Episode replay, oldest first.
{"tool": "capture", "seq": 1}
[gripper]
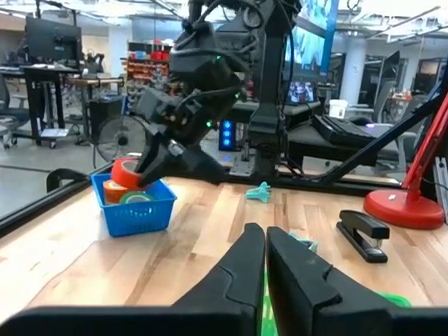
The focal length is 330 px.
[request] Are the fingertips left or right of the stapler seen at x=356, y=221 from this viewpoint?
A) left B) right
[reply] A
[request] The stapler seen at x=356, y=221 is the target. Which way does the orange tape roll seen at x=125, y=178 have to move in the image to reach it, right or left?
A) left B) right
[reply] B
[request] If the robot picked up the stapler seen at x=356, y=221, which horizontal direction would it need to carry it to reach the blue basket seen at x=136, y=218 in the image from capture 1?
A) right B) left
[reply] B
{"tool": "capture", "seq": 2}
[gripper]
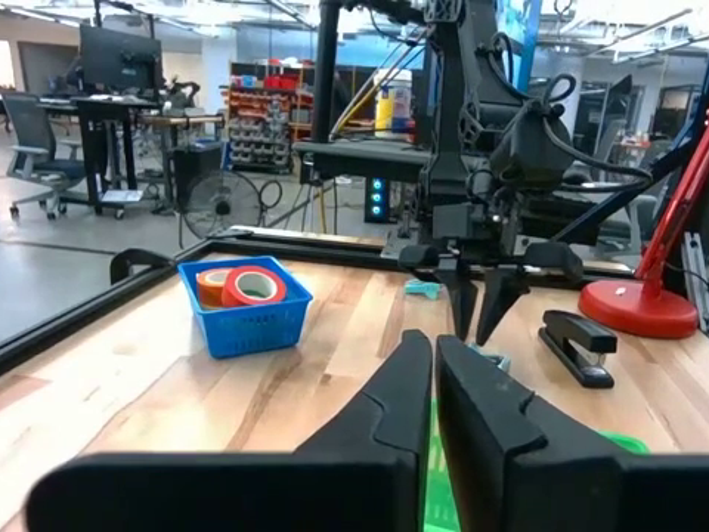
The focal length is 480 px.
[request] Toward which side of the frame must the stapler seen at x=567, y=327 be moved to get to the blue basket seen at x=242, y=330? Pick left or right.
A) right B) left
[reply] B
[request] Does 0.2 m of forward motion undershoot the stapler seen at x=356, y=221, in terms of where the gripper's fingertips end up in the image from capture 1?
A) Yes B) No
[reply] A
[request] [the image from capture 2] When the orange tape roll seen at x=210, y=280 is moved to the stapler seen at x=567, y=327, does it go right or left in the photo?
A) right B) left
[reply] A
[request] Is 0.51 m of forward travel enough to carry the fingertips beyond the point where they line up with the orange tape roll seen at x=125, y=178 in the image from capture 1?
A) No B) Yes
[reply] B
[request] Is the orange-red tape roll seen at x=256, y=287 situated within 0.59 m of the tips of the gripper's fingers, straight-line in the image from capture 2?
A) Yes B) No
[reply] A
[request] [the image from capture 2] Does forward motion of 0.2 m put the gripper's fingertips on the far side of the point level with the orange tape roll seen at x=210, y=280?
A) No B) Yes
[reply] A
